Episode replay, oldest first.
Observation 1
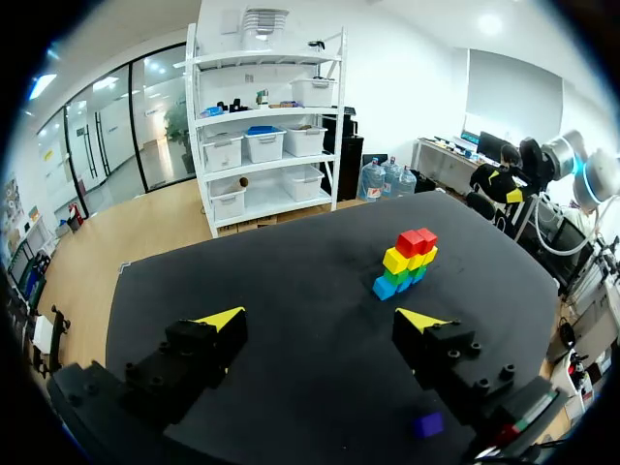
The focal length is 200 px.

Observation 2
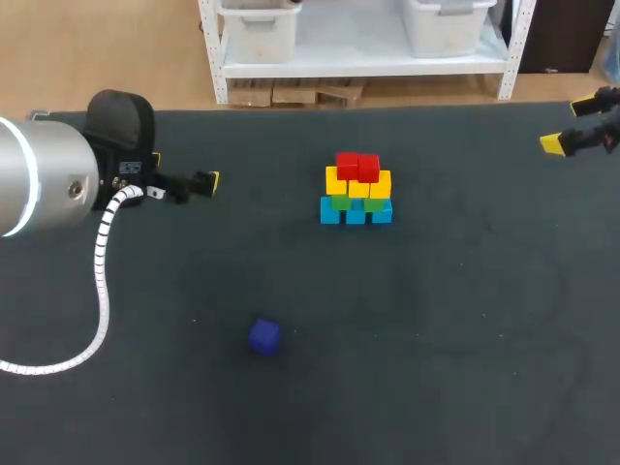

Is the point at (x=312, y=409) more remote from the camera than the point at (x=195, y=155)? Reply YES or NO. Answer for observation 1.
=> NO
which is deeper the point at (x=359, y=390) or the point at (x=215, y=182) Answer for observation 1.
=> The point at (x=215, y=182)
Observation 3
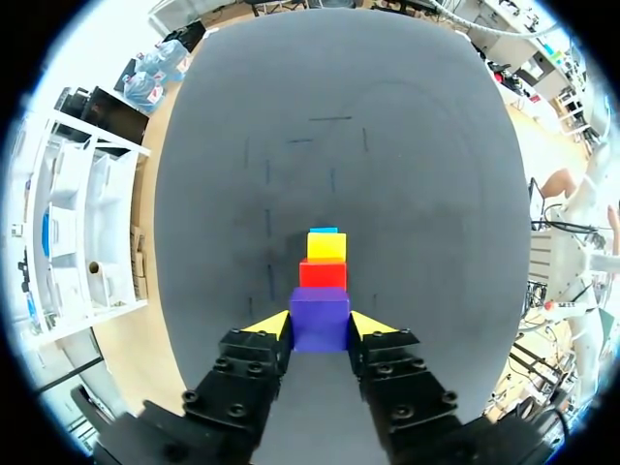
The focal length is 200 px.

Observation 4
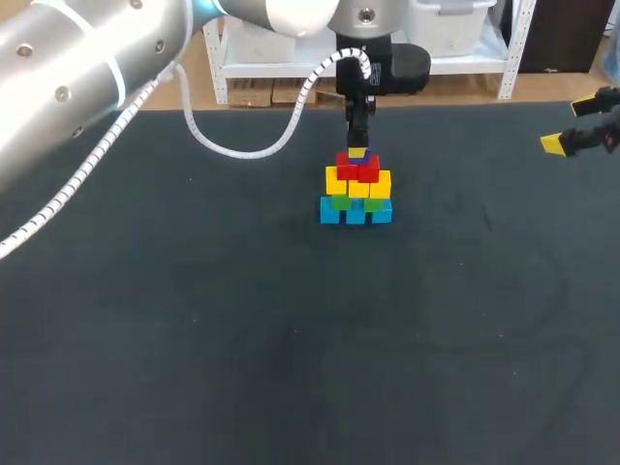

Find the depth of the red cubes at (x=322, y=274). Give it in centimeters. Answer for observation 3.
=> 13.1 cm
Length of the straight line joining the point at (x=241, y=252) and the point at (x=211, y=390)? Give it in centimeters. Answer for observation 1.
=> 28.9 cm
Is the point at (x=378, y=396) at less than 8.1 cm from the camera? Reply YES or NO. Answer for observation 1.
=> NO
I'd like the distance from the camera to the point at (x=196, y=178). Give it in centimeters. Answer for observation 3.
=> 25.9 cm
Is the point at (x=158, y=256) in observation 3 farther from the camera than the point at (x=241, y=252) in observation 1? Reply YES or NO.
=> NO
